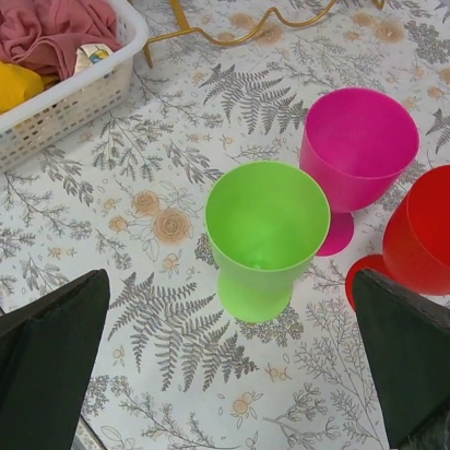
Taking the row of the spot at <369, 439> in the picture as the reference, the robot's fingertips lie above it.
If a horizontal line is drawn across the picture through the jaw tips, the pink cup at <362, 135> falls above it.
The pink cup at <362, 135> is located 26 cm from the end effector's fingertips.
